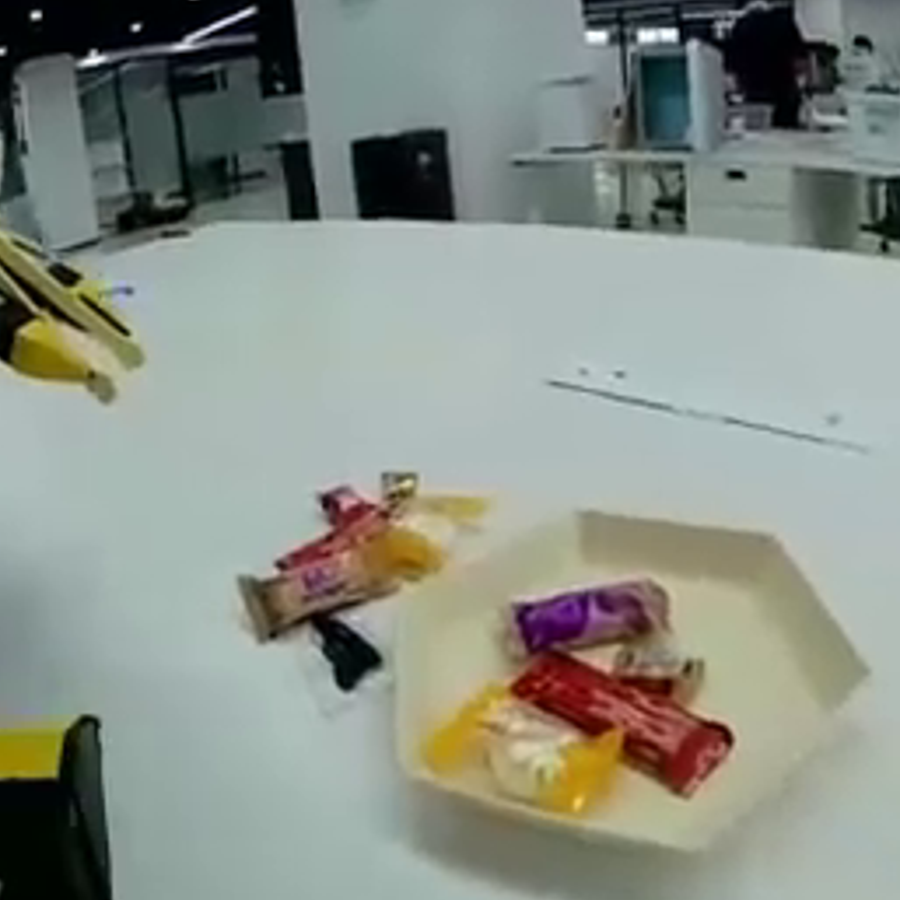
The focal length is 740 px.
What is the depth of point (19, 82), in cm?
466.4
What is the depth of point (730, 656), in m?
0.331
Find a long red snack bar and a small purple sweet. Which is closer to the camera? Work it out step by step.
Long red snack bar: at (674, 744), depth ≈ 27.0 cm
Small purple sweet: at (621, 611), depth ≈ 34.4 cm
Depths: 27.0 < 34.4
Closer: long red snack bar
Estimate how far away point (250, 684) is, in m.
0.338
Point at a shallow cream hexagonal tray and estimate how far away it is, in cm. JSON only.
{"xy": [751, 618], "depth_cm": 35.3}
